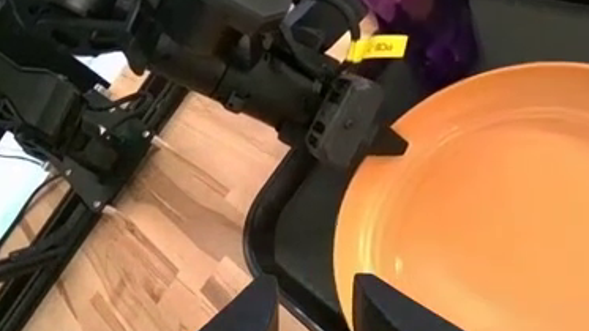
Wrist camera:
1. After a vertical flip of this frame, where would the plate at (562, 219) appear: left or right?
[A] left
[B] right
B
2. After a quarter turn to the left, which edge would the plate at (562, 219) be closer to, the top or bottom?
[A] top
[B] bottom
A
